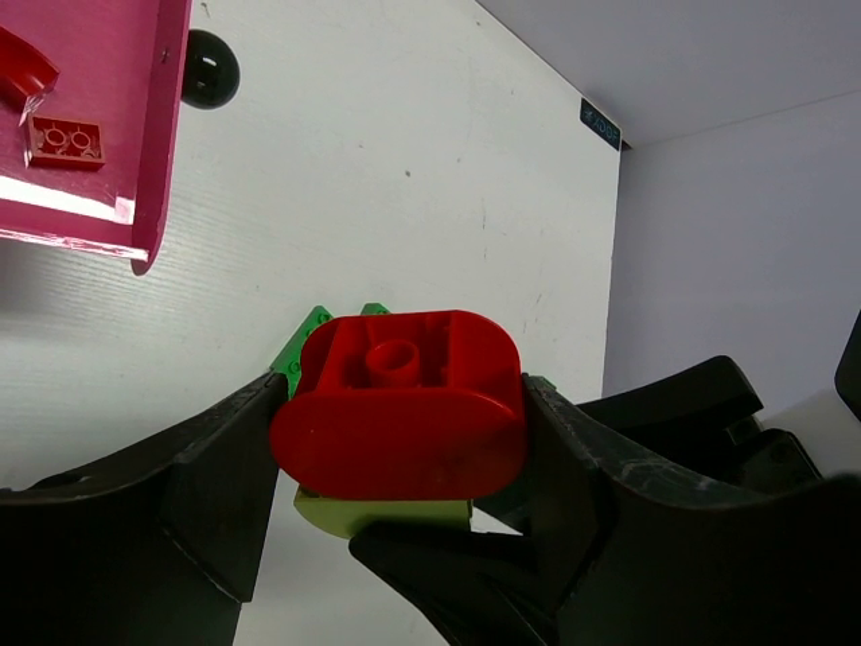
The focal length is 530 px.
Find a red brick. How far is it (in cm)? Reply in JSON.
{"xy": [397, 404], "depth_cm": 11.5}
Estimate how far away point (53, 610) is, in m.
0.060
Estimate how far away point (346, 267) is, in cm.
45.2
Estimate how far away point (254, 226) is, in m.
0.397
